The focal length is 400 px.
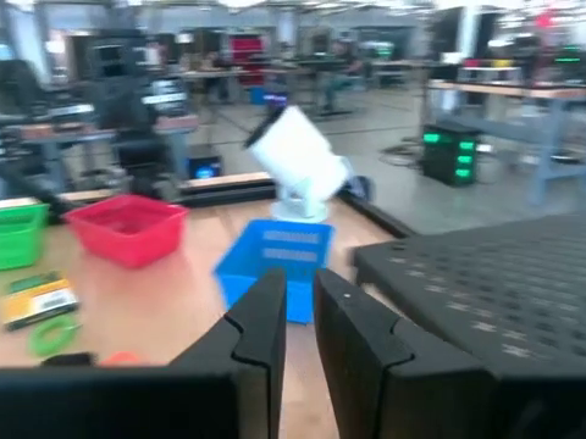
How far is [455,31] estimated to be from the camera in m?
3.548

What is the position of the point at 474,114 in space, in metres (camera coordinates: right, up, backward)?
(1.652, 0.968, -3.722)

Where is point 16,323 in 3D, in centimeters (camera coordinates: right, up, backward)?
(-29.5, -11.1, -40.0)

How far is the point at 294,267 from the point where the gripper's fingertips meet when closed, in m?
0.419

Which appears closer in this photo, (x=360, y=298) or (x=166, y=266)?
(x=360, y=298)

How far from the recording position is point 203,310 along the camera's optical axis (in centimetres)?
44.1

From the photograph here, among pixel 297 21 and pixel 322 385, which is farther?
pixel 297 21

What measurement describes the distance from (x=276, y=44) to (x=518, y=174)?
2.936 metres

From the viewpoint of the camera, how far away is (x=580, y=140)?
138.64 inches

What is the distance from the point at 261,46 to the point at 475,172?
9.070 ft

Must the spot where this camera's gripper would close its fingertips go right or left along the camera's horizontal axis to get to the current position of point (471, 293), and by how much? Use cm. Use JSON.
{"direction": "right", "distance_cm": 8.5}

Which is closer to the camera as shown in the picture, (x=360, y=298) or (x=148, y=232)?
(x=360, y=298)

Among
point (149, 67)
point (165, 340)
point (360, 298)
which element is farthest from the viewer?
point (149, 67)

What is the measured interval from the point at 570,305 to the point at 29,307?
0.486 m

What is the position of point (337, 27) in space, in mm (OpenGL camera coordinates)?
(521, 2282, -4711)

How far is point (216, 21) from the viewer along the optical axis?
14.482 feet

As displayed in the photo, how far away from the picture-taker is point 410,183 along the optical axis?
3.576m

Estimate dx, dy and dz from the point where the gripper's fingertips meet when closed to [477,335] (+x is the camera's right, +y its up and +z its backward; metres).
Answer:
(0.074, -0.031, -0.060)

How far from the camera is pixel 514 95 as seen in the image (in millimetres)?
3069

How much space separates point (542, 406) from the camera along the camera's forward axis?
36 millimetres

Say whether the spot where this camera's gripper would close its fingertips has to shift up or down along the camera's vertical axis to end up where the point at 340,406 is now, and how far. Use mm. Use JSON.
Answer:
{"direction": "down", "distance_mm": 22}

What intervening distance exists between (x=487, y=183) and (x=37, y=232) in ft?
11.965

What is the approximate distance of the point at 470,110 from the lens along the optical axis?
3.696 metres

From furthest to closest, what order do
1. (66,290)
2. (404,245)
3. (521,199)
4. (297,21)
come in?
(297,21), (521,199), (66,290), (404,245)

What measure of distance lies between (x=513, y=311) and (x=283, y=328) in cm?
15.0

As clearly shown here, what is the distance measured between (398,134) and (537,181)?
1.847m

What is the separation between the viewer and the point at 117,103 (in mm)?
514
